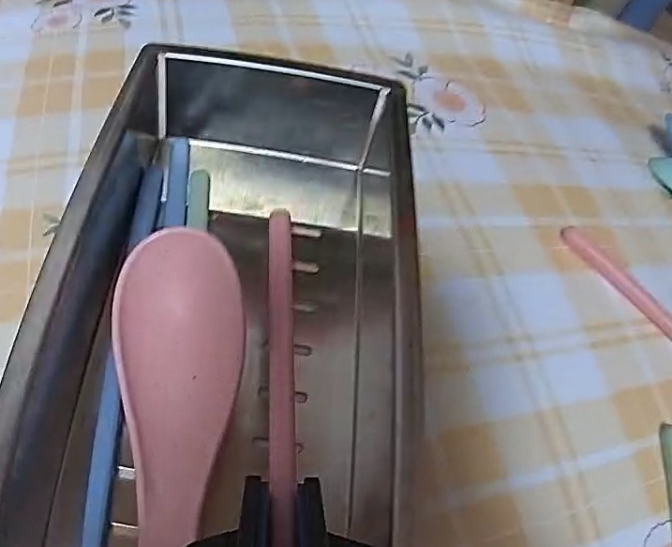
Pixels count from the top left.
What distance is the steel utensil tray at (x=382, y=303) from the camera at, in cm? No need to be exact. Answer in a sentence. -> It's 16 cm away.
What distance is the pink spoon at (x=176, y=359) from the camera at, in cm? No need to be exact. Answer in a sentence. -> It's 15 cm away.
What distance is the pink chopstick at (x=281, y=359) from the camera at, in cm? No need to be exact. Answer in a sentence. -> It's 15 cm away.
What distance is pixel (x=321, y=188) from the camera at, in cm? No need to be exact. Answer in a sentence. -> It's 22 cm away.
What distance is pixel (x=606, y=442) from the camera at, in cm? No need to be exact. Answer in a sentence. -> It's 19 cm away.
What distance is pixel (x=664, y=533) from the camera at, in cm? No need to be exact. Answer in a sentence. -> It's 17 cm away.
